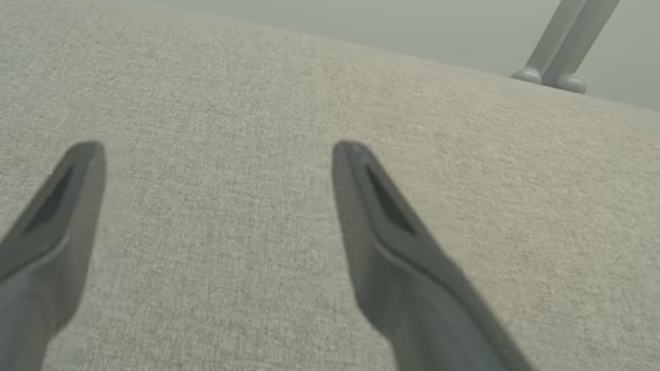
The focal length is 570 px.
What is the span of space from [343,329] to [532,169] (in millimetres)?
177

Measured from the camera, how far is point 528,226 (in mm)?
316

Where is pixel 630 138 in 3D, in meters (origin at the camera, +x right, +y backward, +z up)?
(0.201, -0.435, 0.033)

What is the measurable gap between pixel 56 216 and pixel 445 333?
0.186 feet

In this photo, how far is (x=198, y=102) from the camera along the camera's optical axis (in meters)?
0.32

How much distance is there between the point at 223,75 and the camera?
13.87 inches

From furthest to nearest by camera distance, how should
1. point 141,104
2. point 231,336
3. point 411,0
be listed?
point 411,0
point 141,104
point 231,336

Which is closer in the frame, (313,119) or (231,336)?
(231,336)

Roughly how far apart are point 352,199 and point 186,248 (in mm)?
162

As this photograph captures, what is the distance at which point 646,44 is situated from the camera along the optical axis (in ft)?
2.66

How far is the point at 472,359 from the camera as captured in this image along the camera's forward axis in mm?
72

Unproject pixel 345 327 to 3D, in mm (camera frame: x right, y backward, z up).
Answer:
(5, -238, -56)

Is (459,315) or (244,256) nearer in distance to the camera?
(459,315)

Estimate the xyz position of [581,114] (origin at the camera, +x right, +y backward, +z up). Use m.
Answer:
(0.176, -0.449, 0.052)

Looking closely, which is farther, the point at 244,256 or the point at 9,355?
the point at 244,256

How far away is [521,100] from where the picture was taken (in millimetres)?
444

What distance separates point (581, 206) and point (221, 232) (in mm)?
201

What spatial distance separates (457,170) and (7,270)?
0.29 metres

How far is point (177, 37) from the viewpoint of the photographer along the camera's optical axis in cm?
38.3

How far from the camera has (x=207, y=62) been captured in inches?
14.30

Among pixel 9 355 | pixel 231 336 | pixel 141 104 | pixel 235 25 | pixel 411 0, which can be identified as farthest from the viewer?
pixel 411 0

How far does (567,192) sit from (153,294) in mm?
239

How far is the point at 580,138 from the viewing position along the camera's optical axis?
0.41m
